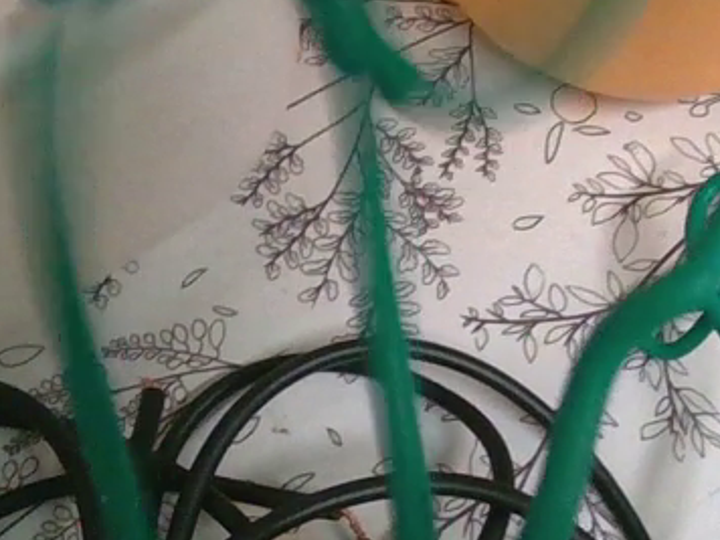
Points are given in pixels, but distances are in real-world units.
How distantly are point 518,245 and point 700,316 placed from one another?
34mm

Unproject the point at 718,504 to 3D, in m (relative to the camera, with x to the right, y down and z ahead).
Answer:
(0.058, 0.037, 0.119)

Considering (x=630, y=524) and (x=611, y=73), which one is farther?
(x=611, y=73)

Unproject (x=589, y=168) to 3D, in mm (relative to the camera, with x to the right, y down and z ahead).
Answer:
(42, -18, 145)

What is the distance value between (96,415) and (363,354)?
1.63 inches

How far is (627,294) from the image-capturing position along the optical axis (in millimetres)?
134

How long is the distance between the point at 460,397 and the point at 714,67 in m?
0.072

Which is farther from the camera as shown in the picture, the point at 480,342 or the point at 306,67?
the point at 306,67

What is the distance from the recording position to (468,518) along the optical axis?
117 millimetres

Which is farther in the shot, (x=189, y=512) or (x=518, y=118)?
(x=518, y=118)

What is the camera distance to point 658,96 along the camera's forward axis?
143 millimetres

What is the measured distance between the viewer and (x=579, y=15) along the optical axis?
0.126 metres

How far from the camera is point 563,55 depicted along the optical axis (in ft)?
0.449

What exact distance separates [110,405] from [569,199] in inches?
3.35

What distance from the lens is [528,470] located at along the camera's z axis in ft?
0.397

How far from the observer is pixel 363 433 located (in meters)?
0.122

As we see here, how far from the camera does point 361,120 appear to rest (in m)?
0.146

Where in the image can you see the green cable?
[395, 385]
